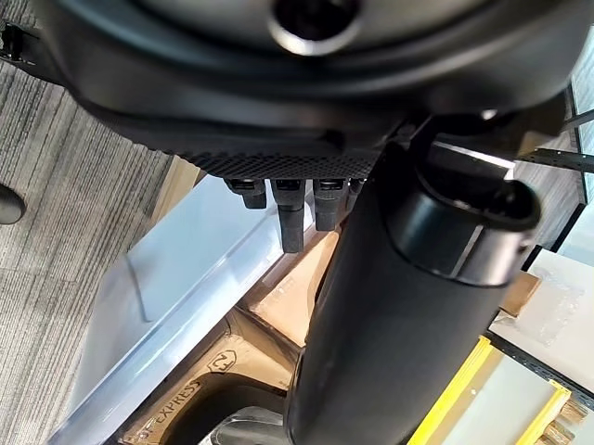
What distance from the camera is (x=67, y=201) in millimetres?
505

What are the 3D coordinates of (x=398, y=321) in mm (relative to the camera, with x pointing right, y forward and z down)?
(19, 60, 18)

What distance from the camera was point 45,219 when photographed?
500mm

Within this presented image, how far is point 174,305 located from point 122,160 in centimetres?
44.4

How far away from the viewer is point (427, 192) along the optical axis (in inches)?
1.96

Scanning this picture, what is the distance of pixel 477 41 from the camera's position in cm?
3.8

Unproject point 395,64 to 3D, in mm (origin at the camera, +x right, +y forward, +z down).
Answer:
(12, 41, -25)

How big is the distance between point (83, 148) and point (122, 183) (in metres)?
0.080

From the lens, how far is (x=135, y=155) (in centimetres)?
52.4

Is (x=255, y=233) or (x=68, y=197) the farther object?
(x=68, y=197)

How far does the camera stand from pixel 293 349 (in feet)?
1.200

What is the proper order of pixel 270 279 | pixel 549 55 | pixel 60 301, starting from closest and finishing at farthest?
1. pixel 549 55
2. pixel 270 279
3. pixel 60 301

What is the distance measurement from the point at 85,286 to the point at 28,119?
32.0 centimetres

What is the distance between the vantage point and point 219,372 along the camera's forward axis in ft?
0.929

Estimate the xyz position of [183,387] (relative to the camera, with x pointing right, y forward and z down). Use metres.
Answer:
(-0.126, 0.274, 0.148)

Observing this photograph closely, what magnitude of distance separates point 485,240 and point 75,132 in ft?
2.083

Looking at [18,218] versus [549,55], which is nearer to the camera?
[549,55]

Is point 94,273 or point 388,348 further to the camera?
point 94,273

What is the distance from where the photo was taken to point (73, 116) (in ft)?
1.531

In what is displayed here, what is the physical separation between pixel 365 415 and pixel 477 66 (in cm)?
8.1

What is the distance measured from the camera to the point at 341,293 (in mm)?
66

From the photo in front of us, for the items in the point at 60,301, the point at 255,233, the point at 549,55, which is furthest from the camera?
the point at 60,301

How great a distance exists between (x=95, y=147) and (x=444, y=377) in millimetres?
628
